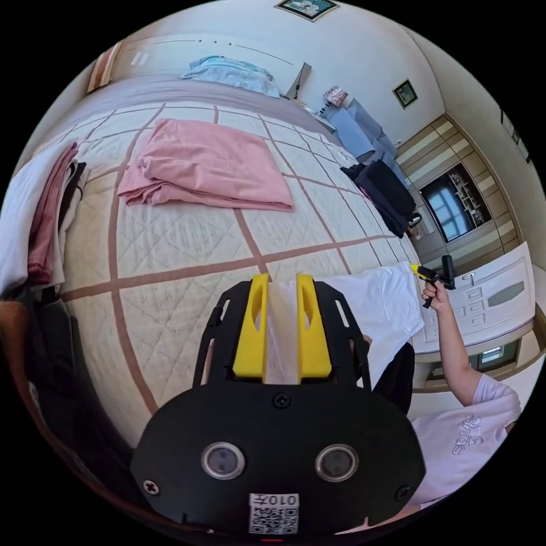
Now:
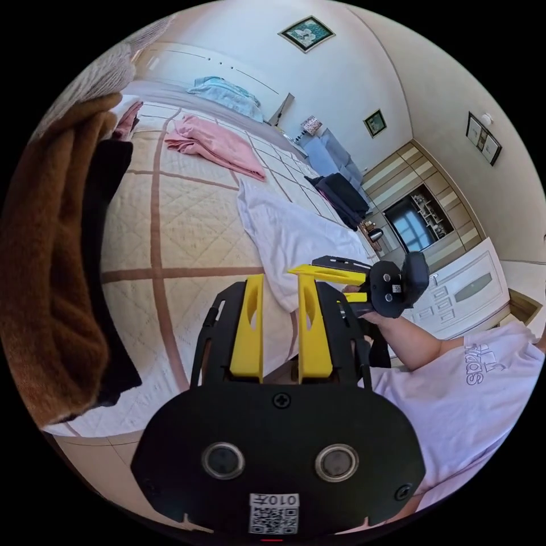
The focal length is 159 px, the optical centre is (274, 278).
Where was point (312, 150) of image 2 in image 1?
[340, 123]
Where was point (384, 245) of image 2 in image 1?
[421, 230]
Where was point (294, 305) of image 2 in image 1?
hidden
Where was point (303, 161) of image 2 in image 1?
[333, 140]
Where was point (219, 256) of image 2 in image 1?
hidden
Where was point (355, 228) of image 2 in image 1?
[401, 235]
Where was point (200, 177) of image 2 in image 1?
[183, 260]
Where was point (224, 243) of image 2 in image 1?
hidden
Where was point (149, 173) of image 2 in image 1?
[107, 289]
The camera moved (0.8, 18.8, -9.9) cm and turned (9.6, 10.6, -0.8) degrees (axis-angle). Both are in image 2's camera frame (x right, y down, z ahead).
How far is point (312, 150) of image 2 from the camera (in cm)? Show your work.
Match in image 1: (340, 123)
Lens distortion: too large to triangulate
Estimated depth ~ 168.0 cm
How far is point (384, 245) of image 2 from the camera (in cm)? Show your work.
Match in image 1: (421, 230)
Lens distortion: too large to triangulate
Estimated depth ~ 287.8 cm
